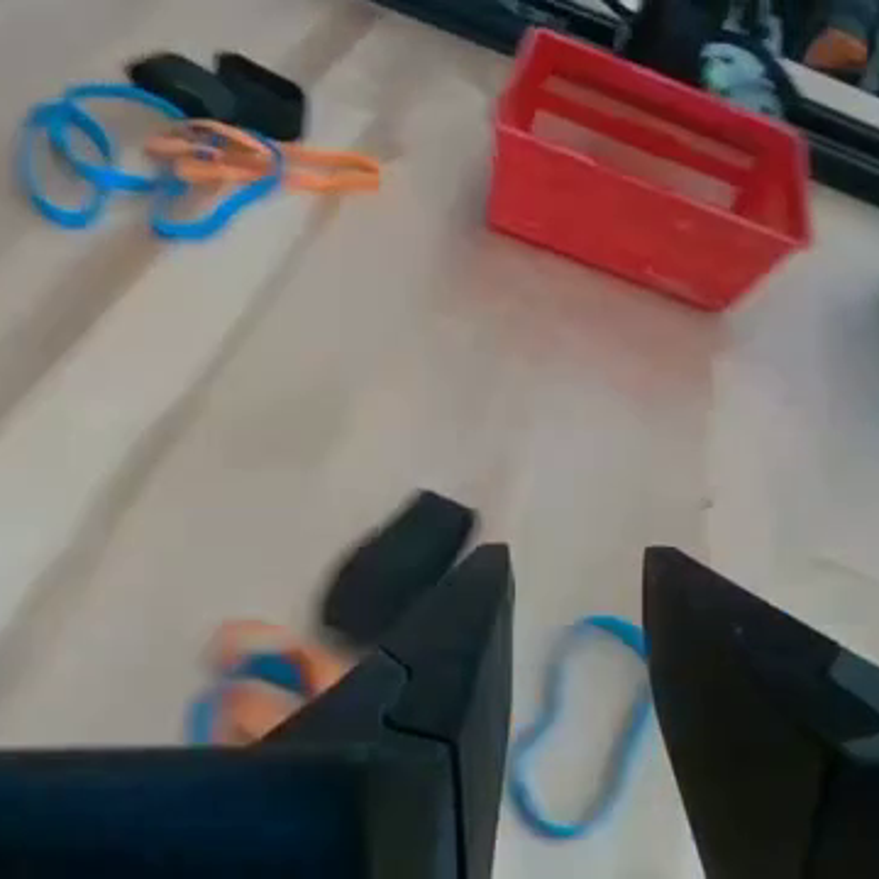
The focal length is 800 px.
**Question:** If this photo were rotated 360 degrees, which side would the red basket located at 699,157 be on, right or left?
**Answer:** right

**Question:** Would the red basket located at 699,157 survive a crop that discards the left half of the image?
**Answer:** yes

